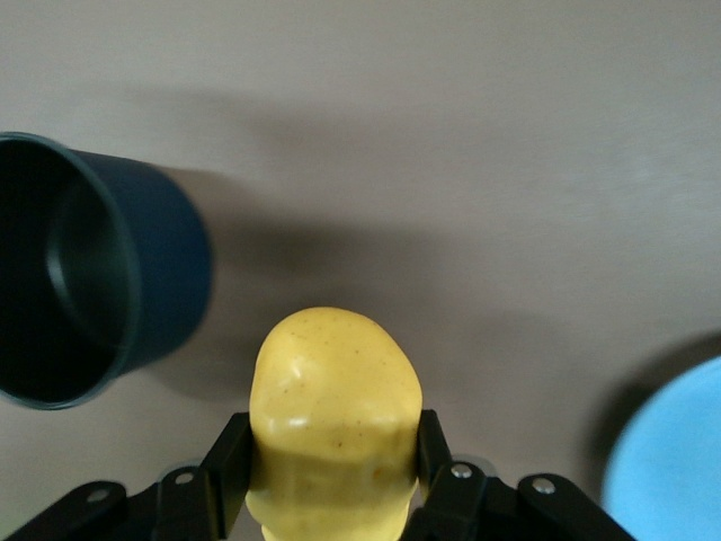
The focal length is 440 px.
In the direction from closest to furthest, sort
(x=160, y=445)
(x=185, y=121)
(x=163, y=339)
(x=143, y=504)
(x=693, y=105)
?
(x=143, y=504) < (x=693, y=105) < (x=163, y=339) < (x=185, y=121) < (x=160, y=445)

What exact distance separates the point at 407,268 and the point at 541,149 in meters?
0.11

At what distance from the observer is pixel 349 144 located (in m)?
0.28

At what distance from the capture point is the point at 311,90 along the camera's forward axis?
28.6cm

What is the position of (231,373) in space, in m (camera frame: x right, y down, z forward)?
(-0.100, 0.077, 0.331)

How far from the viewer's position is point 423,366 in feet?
0.95

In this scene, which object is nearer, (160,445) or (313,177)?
(313,177)

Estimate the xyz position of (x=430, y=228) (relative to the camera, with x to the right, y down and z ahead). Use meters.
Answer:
(0.043, -0.028, 0.277)

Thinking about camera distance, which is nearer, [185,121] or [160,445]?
[185,121]

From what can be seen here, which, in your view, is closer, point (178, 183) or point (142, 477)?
point (178, 183)

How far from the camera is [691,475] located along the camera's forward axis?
0.25 metres

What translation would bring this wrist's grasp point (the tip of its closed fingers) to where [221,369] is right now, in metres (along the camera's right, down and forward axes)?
(-0.098, 0.014, 0.169)

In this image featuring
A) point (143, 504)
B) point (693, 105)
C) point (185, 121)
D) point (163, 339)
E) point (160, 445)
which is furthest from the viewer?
point (160, 445)

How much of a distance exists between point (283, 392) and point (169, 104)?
27.1cm

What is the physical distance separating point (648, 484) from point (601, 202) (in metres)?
0.17

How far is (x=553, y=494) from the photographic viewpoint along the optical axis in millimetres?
101

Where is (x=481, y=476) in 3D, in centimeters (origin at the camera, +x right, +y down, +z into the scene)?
(3.1, 5.3, 11.2)

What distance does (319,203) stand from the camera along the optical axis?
295mm

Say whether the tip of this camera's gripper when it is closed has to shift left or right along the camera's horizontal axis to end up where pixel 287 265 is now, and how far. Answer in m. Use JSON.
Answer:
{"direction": "left", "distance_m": 0.042}

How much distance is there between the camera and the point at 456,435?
290 millimetres

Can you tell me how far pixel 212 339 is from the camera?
0.33 meters

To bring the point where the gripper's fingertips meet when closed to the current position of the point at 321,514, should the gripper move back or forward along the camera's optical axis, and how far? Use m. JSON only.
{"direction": "back", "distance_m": 0.035}

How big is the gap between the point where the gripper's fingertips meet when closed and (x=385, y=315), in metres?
0.14

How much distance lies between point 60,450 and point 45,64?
32.9 centimetres

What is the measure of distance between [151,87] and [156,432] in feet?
0.89

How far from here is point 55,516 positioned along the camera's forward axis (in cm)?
9.7

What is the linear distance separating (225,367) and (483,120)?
25.2 centimetres
